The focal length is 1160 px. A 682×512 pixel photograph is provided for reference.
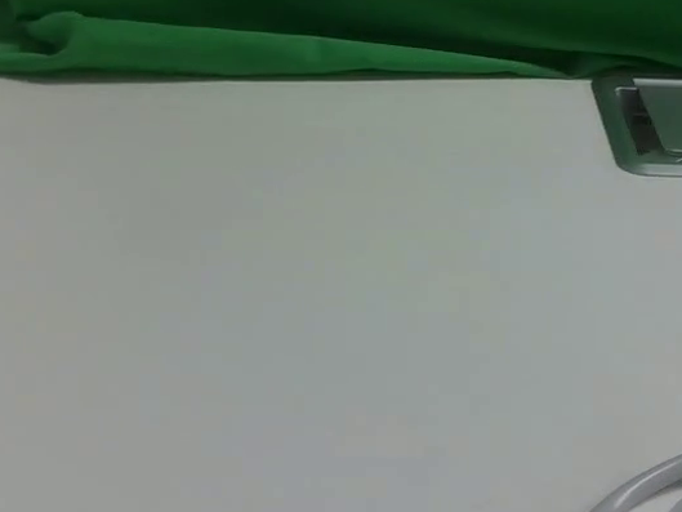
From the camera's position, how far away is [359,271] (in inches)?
17.76

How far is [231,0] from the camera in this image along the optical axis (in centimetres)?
61.3

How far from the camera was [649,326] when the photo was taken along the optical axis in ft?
1.365

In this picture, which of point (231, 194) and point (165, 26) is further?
point (165, 26)

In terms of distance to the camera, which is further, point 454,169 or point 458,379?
point 454,169

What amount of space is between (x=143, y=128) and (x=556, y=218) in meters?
0.203

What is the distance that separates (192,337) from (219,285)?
34 millimetres

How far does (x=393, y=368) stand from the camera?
399 millimetres

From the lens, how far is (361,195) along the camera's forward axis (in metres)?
0.501

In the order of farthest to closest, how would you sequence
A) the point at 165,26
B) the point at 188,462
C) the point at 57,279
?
the point at 165,26 → the point at 57,279 → the point at 188,462

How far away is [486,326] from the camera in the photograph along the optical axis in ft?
1.373

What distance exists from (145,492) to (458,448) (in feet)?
0.321

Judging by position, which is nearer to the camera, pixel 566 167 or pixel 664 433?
pixel 664 433

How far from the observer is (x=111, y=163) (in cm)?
52.8

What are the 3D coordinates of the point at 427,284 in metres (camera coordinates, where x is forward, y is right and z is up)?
(0.442, 0.033, -0.011)

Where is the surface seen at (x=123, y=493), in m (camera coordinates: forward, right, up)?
(0.349, -0.066, -0.072)

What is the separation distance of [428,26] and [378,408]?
290 millimetres

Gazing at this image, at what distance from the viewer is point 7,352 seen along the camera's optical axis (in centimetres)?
40.9

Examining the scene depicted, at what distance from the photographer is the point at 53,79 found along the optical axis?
60.7cm

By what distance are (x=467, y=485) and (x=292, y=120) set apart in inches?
10.22

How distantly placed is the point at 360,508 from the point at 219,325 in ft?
0.351

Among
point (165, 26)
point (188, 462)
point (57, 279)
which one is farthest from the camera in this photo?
point (165, 26)

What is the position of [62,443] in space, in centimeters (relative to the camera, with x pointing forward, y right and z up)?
(36.9, -8.9, -6.0)
